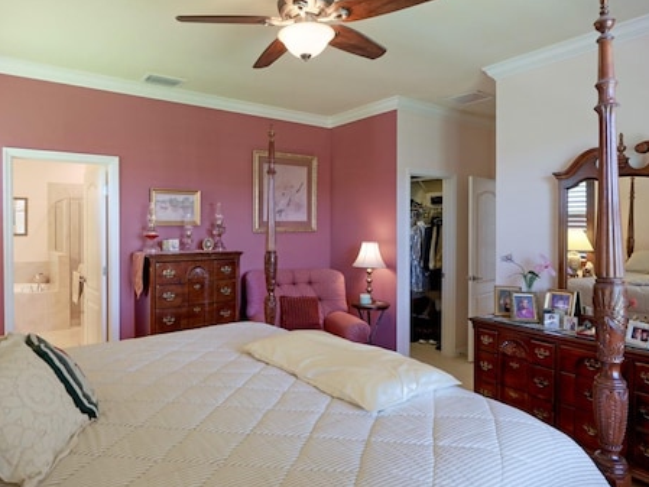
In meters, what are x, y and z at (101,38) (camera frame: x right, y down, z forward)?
(-1.48, -1.36, 2.81)

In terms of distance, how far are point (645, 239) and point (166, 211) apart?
3553 mm

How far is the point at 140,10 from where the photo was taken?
2.49m

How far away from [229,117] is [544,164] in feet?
9.18

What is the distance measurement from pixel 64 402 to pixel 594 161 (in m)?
3.23

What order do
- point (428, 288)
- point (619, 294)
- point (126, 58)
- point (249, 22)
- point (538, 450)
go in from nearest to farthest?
1. point (538, 450)
2. point (619, 294)
3. point (249, 22)
4. point (126, 58)
5. point (428, 288)

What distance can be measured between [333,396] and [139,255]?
2593mm

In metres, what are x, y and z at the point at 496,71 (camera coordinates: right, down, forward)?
(1.29, -1.31, 3.57)

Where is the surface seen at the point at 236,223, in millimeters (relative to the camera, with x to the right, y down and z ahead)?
(-908, -206, 4500)

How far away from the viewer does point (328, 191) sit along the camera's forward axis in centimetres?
522

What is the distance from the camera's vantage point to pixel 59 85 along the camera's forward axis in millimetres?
3402

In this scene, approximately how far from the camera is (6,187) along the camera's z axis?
321 centimetres

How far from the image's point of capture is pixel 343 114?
496cm

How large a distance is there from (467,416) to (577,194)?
2.28 metres

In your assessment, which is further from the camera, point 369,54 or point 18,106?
point 18,106

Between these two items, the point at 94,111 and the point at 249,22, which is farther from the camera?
the point at 94,111

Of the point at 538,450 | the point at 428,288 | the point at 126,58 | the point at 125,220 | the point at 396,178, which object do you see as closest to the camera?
the point at 538,450

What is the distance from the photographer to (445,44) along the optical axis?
314 centimetres

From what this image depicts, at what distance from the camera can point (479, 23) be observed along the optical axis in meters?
2.85

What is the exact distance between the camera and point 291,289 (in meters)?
4.44

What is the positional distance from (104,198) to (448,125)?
349 centimetres

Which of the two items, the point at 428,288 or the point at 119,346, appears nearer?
the point at 119,346

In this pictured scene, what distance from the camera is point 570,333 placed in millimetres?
2865
